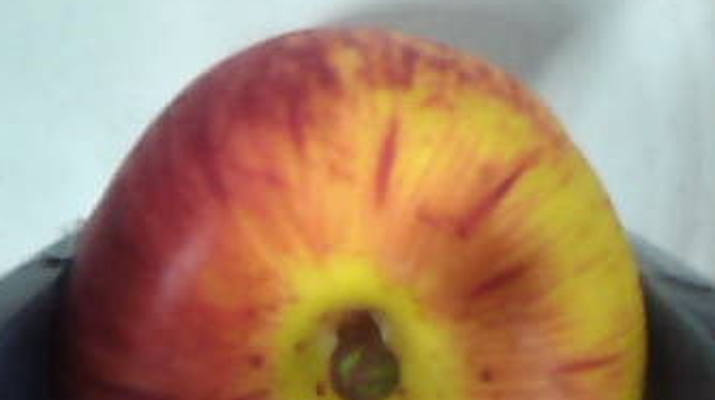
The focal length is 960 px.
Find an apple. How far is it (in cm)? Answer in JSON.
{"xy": [356, 274], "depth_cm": 9.5}
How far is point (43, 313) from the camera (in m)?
0.108
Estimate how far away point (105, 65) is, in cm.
16.6
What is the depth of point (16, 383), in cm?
10.3
